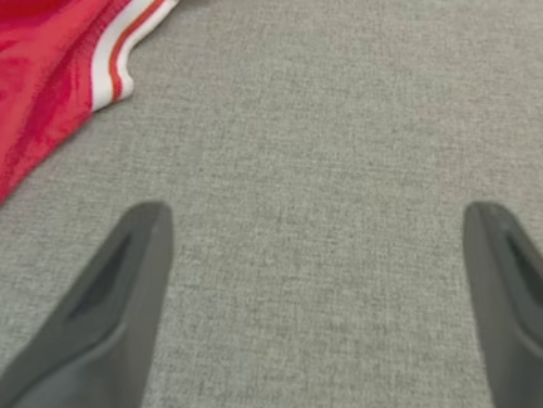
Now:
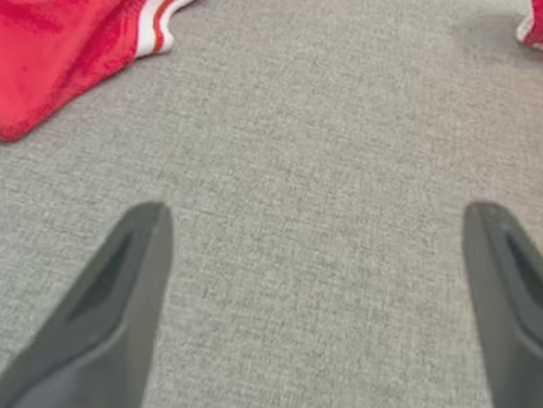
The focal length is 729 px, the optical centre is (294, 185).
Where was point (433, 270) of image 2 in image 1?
[458, 313]
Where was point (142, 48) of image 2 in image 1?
[98, 99]
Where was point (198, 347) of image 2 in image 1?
out of view
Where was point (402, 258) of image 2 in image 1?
[421, 304]
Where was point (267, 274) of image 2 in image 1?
[269, 352]
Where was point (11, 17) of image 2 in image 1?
out of view
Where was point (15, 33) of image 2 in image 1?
out of view
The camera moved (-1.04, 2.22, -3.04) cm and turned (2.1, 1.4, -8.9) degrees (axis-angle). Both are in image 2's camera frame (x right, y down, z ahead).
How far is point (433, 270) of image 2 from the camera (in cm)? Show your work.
Match in image 1: (458, 313)
Lens distortion: small
Without the rotation = (458, 313) rotated by (-2.1, -1.4, 8.9) degrees = (417, 363)
Parallax in y = 363 - 270 = 93 px
Pixels from centre = 363 - 185 = 178 px
Depth = (focal length * move down - pixels from centre * move ahead) / parallax = (729 * 2.22 - 178 * (-3.04)) / 93 = (1618.38 - (-541.12)) / 93 = 2159.5 / 93 = 23.2 cm
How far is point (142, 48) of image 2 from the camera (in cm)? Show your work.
Match in image 1: (98, 99)
Lens distortion: small
Without the rotation = (98, 99) rotated by (-2.1, -1.4, 8.9) degrees = (93, 95)
Parallax in x = 93 - 142 = -49 px
Pixels from centre = 93 - 294 = -201 px
Depth = (focal length * move right - pixels from centre * move ahead) / parallax = (729 * (-1.04) - (-201) * (-3.04)) / (-49) = (-758.16 - 611.04) / (-49) = -1369.2 / (-49) = 27.9 cm
